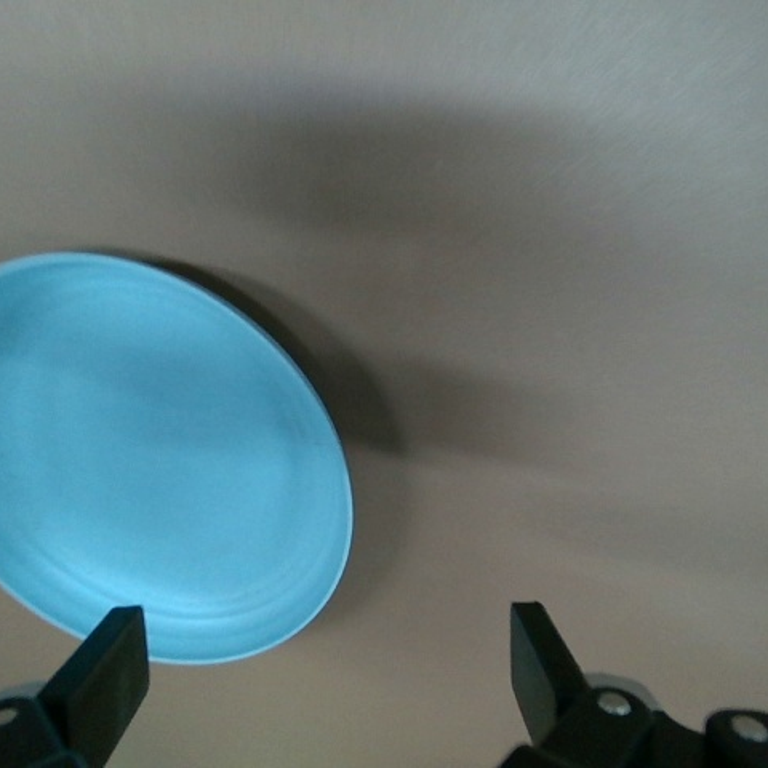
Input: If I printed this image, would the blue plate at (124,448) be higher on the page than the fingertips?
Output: Yes.
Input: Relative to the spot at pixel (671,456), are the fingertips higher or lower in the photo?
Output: Lower.
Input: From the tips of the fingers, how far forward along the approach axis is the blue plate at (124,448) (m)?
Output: 0.126
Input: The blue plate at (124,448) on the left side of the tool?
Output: Yes.
